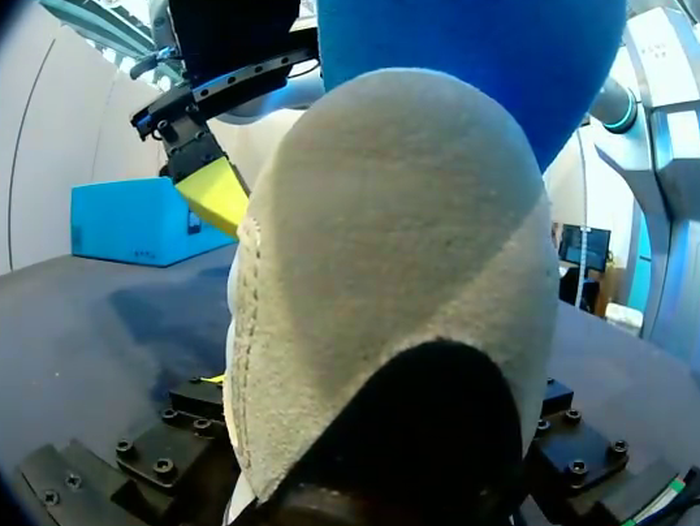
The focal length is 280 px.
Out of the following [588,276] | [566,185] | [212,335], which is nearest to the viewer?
[212,335]

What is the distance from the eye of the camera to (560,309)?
308 mm

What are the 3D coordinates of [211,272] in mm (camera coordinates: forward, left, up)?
(374, 207, -15)

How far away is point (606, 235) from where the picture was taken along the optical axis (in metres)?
1.49

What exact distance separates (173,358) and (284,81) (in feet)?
0.61

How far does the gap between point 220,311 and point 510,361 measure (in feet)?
0.83

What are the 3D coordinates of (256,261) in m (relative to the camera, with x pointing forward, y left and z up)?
(0.053, 0.019, 0.000)

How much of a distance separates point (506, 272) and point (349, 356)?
34 millimetres

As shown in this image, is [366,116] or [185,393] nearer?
[366,116]

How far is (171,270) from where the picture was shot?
1.180 feet

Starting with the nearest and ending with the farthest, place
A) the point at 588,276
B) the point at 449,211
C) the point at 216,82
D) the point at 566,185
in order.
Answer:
the point at 449,211 < the point at 216,82 < the point at 588,276 < the point at 566,185

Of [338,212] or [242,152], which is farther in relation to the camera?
[242,152]

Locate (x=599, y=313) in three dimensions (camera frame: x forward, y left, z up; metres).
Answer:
(1.697, -2.234, -0.470)

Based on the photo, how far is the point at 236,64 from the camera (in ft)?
0.34

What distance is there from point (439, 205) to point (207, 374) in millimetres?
164

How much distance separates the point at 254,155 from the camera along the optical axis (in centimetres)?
242.8

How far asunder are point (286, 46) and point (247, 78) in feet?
0.09

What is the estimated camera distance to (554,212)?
2086 mm

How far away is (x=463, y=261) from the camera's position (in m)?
0.05

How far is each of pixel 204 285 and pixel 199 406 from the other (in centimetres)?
27.4

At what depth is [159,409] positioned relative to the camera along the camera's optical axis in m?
0.10

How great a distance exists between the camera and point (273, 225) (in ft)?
0.17

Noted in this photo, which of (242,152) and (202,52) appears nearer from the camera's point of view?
(202,52)
